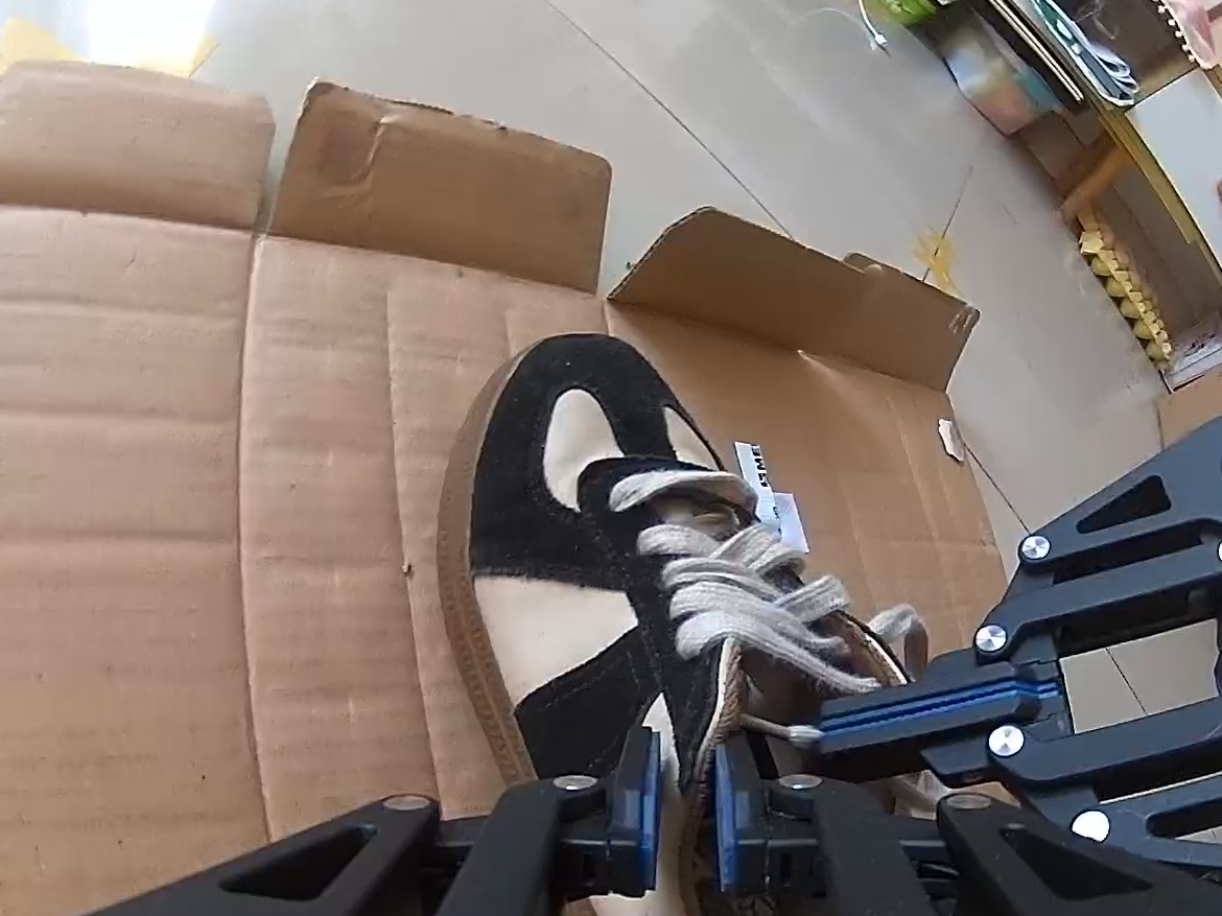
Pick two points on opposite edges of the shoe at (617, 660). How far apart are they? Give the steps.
Physical size ≈ 10.8 cm
Edges: (476, 713), (835, 579)
Size in pixels = sqrt((835 - 476)^2 + (713 - 579)^2) = 383 px
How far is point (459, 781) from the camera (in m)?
0.21
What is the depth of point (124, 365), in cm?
18.4
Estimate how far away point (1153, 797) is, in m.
0.12
